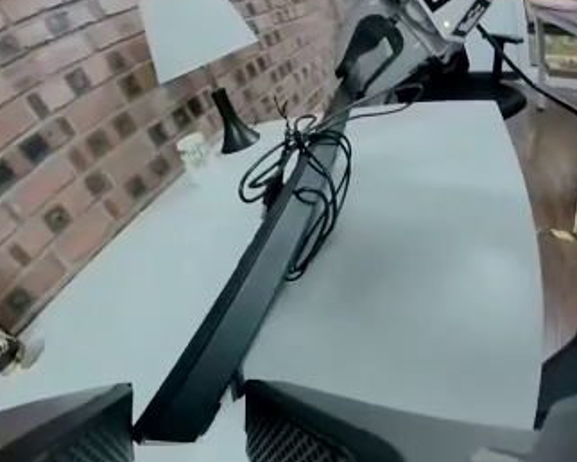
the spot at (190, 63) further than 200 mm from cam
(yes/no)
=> Yes.
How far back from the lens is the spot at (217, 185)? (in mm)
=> 490 mm.
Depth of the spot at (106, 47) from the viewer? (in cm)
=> Looks like 40.6 cm.
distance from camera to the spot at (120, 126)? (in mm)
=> 455 mm, roughly.
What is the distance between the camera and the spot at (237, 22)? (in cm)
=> Maybe 44.0 cm.
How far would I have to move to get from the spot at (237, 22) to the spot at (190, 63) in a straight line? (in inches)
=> Approximately 4.9 in.
